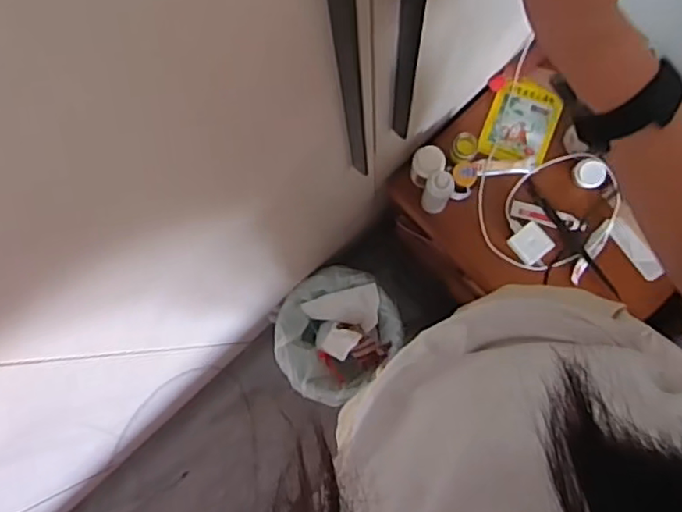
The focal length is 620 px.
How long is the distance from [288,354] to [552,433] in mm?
1094

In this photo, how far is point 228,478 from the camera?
1544 millimetres

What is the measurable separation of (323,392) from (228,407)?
41.7 cm

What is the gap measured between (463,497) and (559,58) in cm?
27.7

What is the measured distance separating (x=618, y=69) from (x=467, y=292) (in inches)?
30.07

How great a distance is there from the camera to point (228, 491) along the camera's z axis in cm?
153.5

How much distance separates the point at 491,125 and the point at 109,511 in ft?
4.033

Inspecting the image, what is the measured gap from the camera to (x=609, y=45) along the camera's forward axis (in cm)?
38.2

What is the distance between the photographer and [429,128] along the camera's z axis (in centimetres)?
101.2

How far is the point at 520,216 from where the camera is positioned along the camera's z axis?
103.7cm

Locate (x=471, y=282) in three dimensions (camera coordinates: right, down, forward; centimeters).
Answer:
(22.9, 4.7, 109.2)

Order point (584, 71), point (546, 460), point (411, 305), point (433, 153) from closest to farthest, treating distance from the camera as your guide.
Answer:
point (546, 460) < point (584, 71) < point (433, 153) < point (411, 305)

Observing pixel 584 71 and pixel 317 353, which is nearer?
pixel 584 71

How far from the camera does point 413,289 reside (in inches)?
82.76

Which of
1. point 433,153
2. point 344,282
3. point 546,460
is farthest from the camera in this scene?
point 344,282

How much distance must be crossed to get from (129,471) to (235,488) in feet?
0.865

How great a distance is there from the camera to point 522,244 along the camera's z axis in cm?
102.6

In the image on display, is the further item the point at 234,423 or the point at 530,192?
the point at 234,423

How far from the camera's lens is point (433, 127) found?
102.0 cm

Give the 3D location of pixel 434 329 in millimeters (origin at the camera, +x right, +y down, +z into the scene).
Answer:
(87, 69, 580)

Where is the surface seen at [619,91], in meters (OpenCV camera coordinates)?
(0.176, -0.104, 0.393)

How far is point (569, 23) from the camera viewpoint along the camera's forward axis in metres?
0.375
